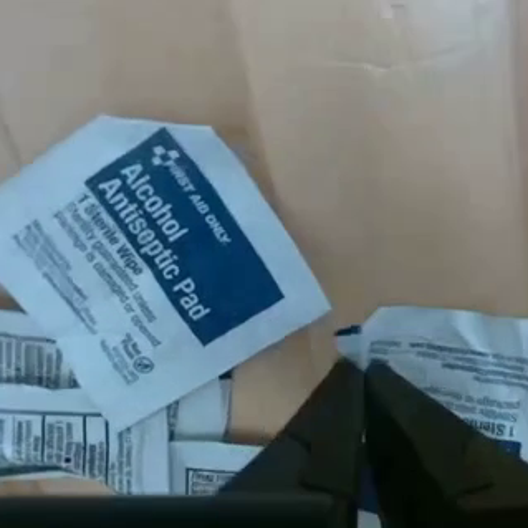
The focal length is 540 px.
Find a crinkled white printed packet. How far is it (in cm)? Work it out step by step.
Position in the image: (129, 237)
Edge pixels: (59, 143), (221, 373)
Apparent size = √((221 − 59)² + (373 − 143)²) = 281 px
Physical size ≈ 4.3 cm
Depth = focal length × physical size ÷ apparent size = 540 × 4.3 ÷ 281 = 8.3 cm
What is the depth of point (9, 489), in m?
0.099
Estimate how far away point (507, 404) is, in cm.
9.0
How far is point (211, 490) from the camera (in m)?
0.098
